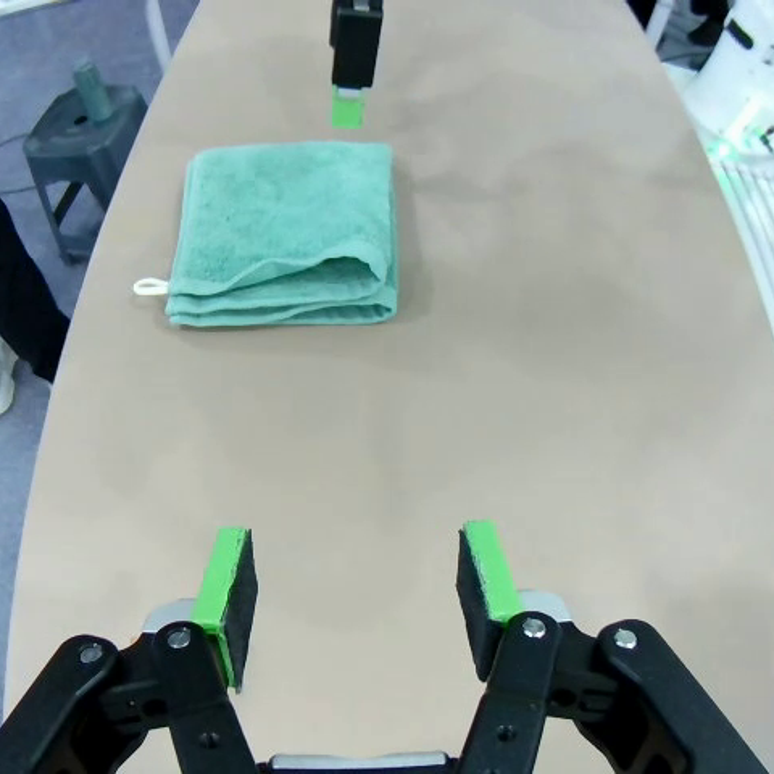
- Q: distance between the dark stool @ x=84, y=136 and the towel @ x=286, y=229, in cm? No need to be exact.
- 103 cm.
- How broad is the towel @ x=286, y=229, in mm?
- 172 mm.
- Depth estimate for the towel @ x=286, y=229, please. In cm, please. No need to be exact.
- 44 cm.
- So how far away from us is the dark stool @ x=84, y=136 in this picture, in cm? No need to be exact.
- 116 cm.
